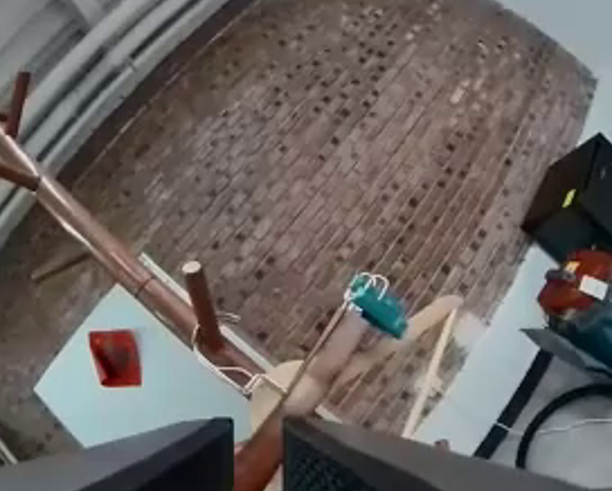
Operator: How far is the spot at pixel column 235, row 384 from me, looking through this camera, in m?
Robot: 0.289 m
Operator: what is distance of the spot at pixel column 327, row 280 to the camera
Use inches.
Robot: 57.7 in
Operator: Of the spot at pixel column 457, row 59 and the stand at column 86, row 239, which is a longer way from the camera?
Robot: the spot at pixel column 457, row 59
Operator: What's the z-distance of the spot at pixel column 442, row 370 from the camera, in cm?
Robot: 141.9 cm
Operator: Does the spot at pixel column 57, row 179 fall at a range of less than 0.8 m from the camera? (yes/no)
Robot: no
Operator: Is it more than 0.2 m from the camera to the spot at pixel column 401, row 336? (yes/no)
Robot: yes
